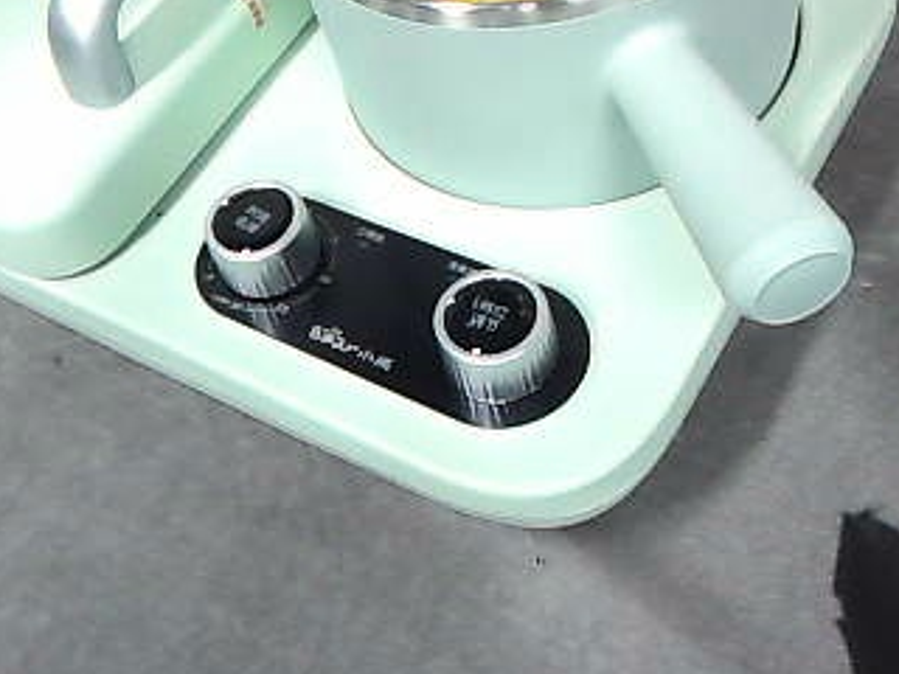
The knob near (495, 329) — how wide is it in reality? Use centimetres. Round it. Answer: Roughly 3cm
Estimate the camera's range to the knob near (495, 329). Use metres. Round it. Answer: Roughly 0.35m
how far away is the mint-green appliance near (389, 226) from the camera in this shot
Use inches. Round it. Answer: Roughly 16in
